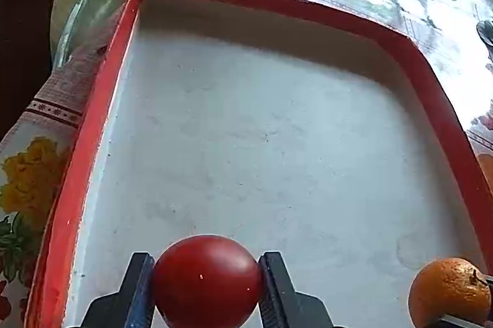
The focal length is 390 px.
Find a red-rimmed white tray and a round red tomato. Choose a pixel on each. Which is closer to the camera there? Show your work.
Red-rimmed white tray: pixel (272, 122), depth ≈ 21.1 cm
Round red tomato: pixel (204, 286), depth ≈ 10.2 cm
Comparison: 10.2 < 21.1
Answer: round red tomato
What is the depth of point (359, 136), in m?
0.22
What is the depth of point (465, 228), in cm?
18.4
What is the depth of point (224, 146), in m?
0.19
